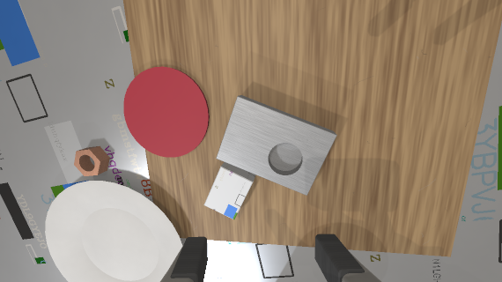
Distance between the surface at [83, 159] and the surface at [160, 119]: 0.114 m
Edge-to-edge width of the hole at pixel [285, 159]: 0.034 m
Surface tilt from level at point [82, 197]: 15°
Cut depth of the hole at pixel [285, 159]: 0.014 m
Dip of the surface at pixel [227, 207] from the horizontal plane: 0°
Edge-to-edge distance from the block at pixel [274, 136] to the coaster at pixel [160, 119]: 0.023 m
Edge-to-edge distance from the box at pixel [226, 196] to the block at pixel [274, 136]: 0.006 m
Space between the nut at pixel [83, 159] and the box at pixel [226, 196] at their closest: 0.133 m
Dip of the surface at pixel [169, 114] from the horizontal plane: 0°
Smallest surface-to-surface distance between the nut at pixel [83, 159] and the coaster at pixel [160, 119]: 0.047 m
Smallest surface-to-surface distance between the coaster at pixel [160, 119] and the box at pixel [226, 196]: 0.035 m
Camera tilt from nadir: 15°
